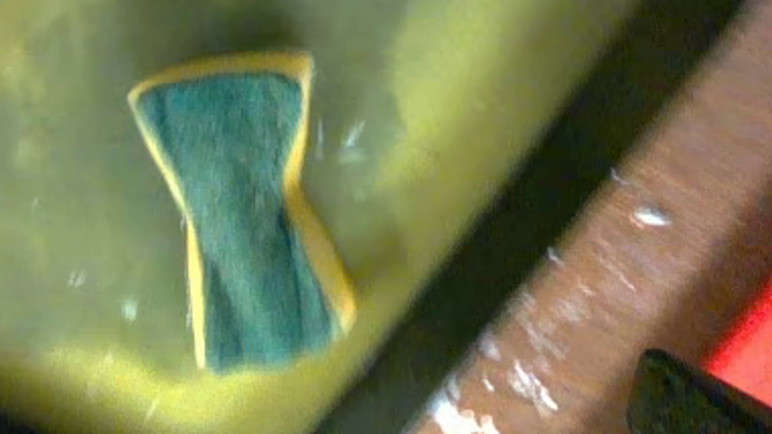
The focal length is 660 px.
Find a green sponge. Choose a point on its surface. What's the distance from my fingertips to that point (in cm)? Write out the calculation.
Where the fingertips would meet: at (304, 391), depth ≈ 9.5 cm
Green sponge: at (221, 108), depth ≈ 18.1 cm
Ahead = object depth − fingertip depth = 18.1 − 9.5 = 8.6 cm
Right of the fingertips ≈ -2.3 cm
Down from the fingertips ≈ -4.7 cm
Distance = √(ahead² + right² + down²) = √(8.6² + (-2.3)² + (-4.7)²) = 10.1 cm
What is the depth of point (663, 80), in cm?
19.0
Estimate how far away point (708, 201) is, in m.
0.239
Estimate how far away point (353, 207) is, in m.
0.223
